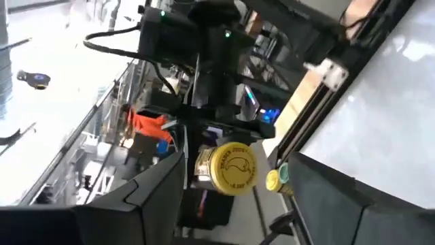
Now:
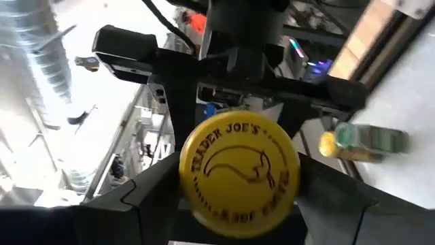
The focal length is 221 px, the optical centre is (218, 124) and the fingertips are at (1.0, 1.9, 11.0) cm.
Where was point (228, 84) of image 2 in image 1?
[216, 121]
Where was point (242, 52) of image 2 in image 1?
[223, 108]
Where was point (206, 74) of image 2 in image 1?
[202, 118]
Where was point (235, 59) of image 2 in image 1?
[221, 112]
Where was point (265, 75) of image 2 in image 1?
[234, 119]
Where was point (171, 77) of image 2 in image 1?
[184, 119]
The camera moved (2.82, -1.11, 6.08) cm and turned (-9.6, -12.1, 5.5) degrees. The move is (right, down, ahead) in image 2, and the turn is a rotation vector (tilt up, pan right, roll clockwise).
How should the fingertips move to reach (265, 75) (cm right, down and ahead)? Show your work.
Same point in image 1: (234, 119)
Lens distortion: small
Without the rotation = (234, 119) rotated by (9.6, 12.1, -5.5) degrees = (281, 76)
Disparity in x = 281 - 265 = 16 px
Pixels from centre = 281 - 218 = 63 px
Depth = (focal length * move right - pixels from centre * move ahead) / disparity = (221 * 2.82 - 63 * 6.08) / 16 = (623.22 - 383.04) / 16 = 240.18 / 16 = 15.0 cm
Right of the camera = (x - centre x) * depth / focal length = (265 - 218) * 15.0 / 221 = 3.2 cm
Down from the camera = (y - centre y) * depth / focal length = (75 - 124) * 15.0 / 221 = -3.3 cm
From the fingertips = (right, down, depth) - fingertips = (3.2, -3.3, 15.0) - (1.0, 1.9, 11.0) = (2.2, -5.2, 4.0) cm
Between the fingers? no
